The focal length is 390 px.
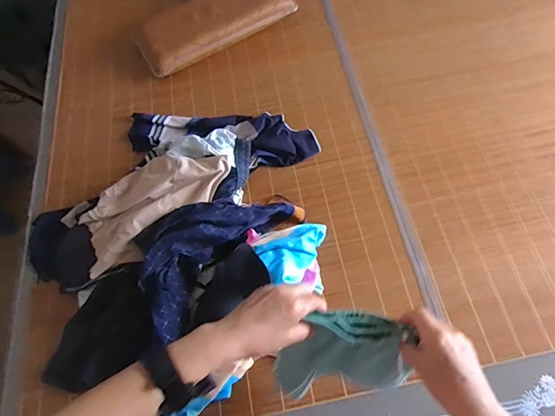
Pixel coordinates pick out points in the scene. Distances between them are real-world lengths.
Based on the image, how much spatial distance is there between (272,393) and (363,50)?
98.3 cm

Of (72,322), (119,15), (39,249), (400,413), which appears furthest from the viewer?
(119,15)

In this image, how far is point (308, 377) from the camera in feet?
2.31

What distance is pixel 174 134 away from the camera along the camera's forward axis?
44.02 inches

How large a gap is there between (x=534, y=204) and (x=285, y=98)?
0.70m

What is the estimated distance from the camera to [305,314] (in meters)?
0.43

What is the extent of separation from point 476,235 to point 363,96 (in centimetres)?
47.6

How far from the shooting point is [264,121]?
3.399 feet

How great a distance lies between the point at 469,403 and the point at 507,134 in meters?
0.83

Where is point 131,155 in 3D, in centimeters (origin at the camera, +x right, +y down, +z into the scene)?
(-39.7, -14.3, 110.6)

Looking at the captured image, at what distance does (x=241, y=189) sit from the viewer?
97.1 cm

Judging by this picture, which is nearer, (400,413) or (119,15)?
(400,413)

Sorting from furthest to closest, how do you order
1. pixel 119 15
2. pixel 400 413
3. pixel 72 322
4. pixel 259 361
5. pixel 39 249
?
pixel 119 15
pixel 39 249
pixel 72 322
pixel 259 361
pixel 400 413

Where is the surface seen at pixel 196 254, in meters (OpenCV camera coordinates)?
(-0.172, 0.099, 0.857)

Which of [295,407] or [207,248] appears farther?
[207,248]

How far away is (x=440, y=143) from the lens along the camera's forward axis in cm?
99.3

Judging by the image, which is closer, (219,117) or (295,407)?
(295,407)

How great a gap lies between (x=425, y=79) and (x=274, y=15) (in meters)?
0.51

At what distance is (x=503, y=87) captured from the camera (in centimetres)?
106.2

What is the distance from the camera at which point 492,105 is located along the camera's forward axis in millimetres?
1032

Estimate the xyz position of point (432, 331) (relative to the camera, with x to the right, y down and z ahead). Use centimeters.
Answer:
(16.5, 13.1, 40.0)

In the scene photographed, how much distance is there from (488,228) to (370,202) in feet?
0.91

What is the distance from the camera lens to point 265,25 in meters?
1.22
